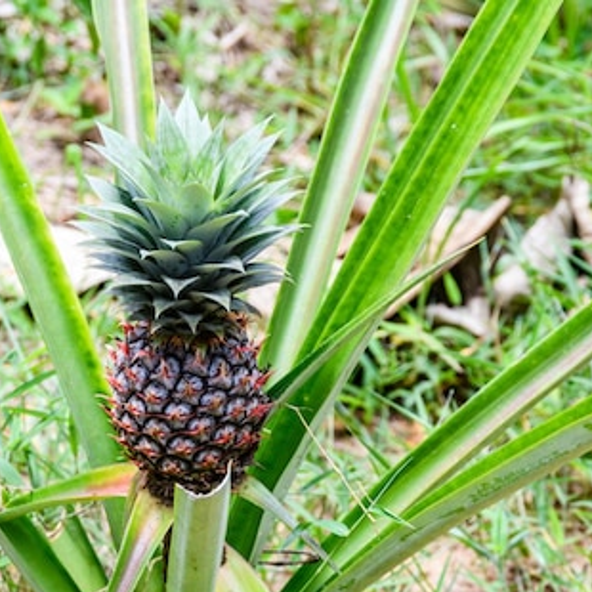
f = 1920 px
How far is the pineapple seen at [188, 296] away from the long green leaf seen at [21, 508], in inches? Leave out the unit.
6.7
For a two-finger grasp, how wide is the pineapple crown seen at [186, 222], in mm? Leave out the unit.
127
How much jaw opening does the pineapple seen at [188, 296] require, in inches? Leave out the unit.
3.9
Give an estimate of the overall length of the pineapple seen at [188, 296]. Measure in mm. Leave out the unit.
236
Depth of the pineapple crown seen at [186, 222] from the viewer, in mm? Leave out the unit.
1148
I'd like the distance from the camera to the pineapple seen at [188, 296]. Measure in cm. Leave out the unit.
115.4
